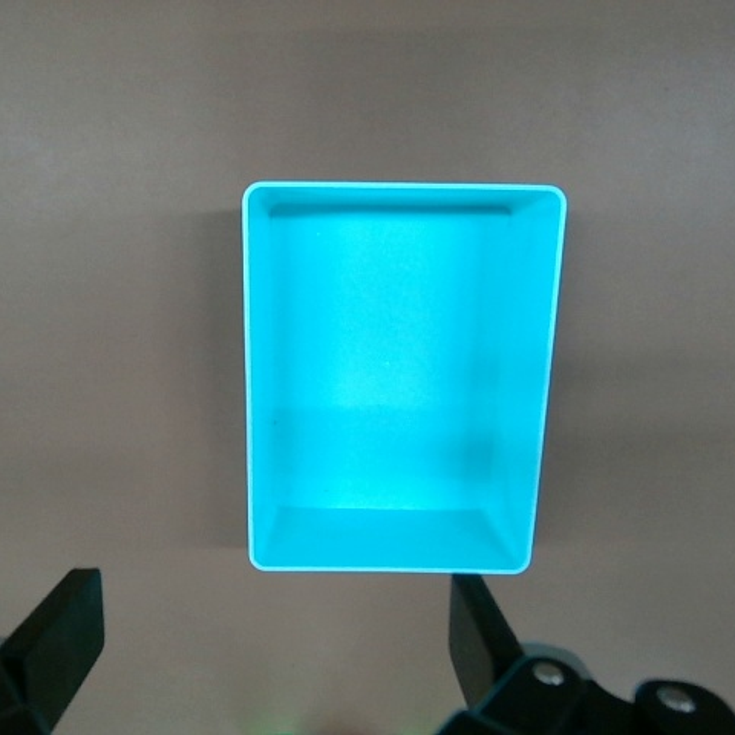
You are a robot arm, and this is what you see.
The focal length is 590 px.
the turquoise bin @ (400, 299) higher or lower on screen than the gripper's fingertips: Higher.
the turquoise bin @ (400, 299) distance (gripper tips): 39.8 cm.
